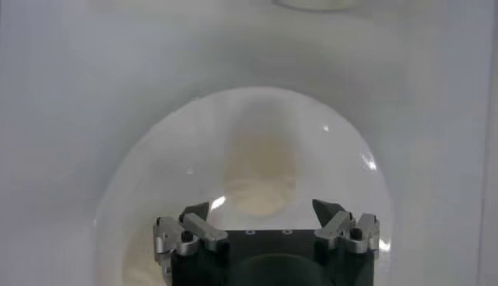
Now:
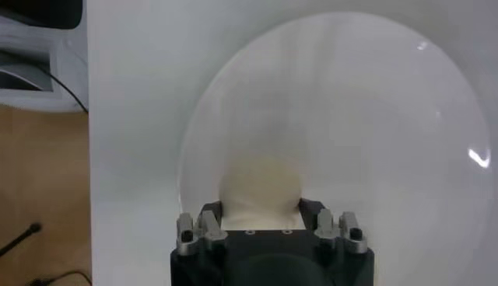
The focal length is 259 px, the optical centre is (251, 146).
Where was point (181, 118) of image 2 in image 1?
[104, 175]
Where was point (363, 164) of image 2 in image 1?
[286, 217]
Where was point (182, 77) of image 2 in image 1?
[107, 134]
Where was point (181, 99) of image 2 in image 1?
[105, 156]
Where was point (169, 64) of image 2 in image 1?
[93, 120]
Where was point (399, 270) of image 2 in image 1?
out of view
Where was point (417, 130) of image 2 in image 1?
[333, 185]
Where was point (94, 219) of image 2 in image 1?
out of view
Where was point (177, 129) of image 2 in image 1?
[99, 187]
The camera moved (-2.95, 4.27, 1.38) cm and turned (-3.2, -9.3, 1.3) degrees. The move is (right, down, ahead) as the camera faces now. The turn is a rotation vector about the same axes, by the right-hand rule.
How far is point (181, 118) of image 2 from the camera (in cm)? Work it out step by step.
Same point in image 1: (104, 175)
Lens distortion: small
Without the rotation = (104, 175) rotated by (3.2, 9.3, -1.3) degrees = (156, 161)
Shift in y = 161 − 118 = 43 px
Pixels from centre = 161 − 146 = 15 px
Depth = (focal length × move down − pixels from centre × move ahead) / shift = (259 × 4.27 − 15 × 1.38) / 43 = (1105.93 − 20.7) / 43 = 1085.23 / 43 = 25.2 cm
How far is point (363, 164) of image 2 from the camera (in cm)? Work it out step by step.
Same point in image 1: (286, 217)
Lens distortion: small
Without the rotation = (286, 217) rotated by (3.2, 9.3, -1.3) degrees = (331, 203)
Shift in y = 203 − 164 = 39 px
Pixels from centre = 203 − 146 = 57 px
Depth = (focal length × move down − pixels from centre × move ahead) / shift = (259 × 4.27 − 57 × 1.38) / 39 = (1105.93 − 78.66) / 39 = 1027.27 / 39 = 26.3 cm
